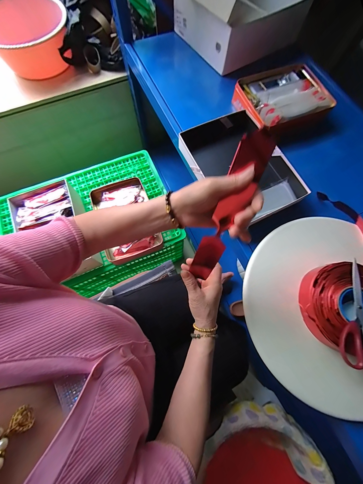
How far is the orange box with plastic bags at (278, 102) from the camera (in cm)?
57.1
